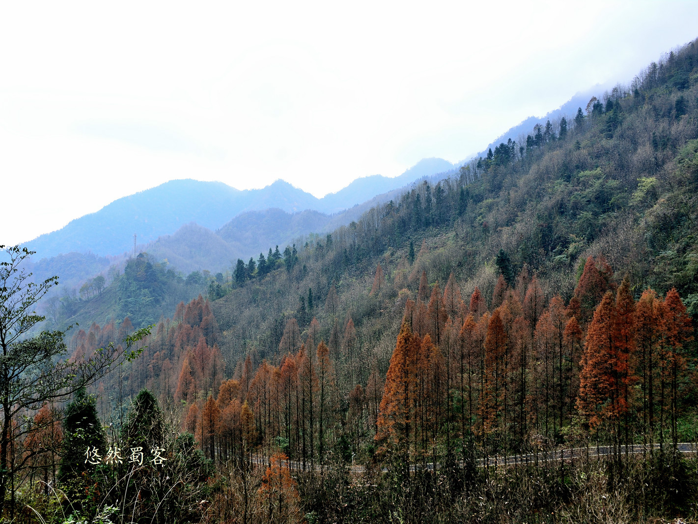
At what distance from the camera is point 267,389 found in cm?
4520

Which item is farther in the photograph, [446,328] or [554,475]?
[446,328]

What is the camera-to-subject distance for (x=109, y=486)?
10.9 m

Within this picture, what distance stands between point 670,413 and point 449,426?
18.7 meters

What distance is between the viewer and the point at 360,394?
43.4m

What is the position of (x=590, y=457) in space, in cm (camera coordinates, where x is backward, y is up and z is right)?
(-2535, -1460, 1791)

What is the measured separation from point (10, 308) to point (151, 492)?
333 inches

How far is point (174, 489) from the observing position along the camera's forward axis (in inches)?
502

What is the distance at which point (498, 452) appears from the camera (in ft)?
104

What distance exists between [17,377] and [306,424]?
119 feet

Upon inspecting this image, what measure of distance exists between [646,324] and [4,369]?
40.8 m

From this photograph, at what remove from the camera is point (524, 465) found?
26.6 m

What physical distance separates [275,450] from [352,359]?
72.2 feet

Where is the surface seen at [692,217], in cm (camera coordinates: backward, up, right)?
(-4851, 624, 4824)

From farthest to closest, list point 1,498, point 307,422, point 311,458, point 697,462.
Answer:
point 307,422, point 311,458, point 697,462, point 1,498

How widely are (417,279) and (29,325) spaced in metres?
73.5

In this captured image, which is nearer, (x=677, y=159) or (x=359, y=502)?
(x=359, y=502)

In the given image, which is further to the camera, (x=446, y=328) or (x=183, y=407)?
(x=183, y=407)

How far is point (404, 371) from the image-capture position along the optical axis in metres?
32.2

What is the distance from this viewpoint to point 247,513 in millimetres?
16264

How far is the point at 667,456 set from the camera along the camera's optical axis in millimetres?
24067

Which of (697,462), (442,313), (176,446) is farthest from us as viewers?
(442,313)

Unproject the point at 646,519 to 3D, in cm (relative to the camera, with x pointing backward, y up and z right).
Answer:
(-1889, -1423, 1636)
